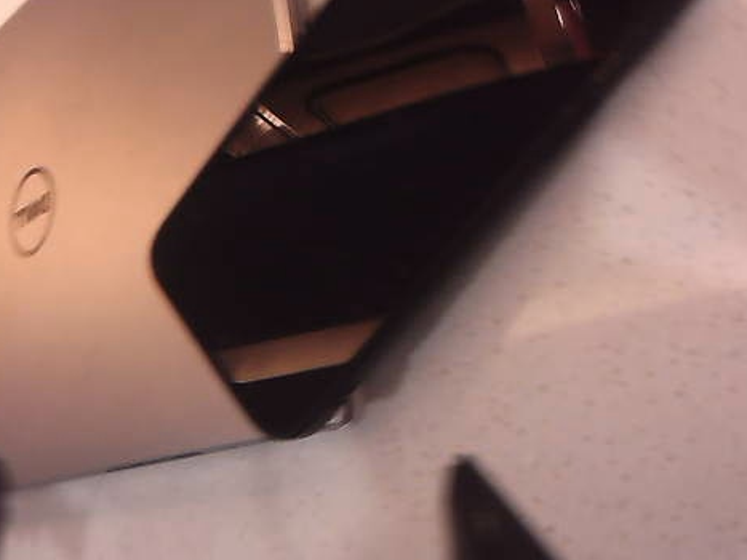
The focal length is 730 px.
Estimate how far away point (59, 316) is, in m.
0.291
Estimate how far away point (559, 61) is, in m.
0.171
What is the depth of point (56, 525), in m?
0.310
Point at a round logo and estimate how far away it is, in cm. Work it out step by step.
Position in the image: (32, 213)
Edge pixels: (27, 255), (36, 166)
Apparent size = √((36 - 27)² + (255 - 166)²) = 89 px
Real size ≈ 4.0 cm
Distance = focal length × real size / apparent size = 730 × 4.0 / 89 = 32.8 cm
